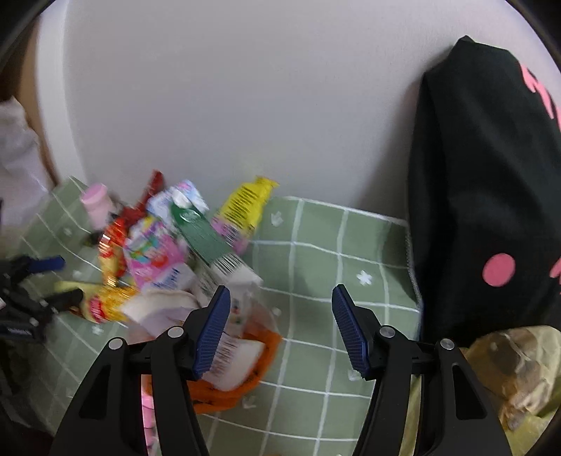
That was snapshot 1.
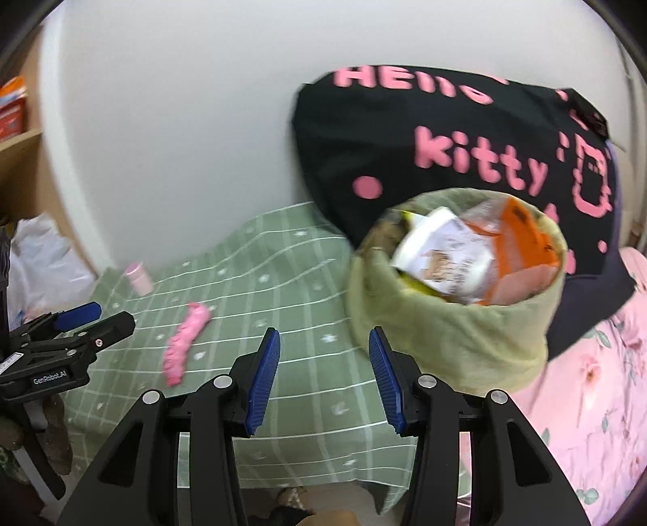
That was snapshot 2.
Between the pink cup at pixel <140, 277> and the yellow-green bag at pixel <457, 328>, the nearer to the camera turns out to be the yellow-green bag.
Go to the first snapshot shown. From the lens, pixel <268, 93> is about 17 centimeters away.
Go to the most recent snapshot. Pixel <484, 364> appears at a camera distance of 17 centimeters.
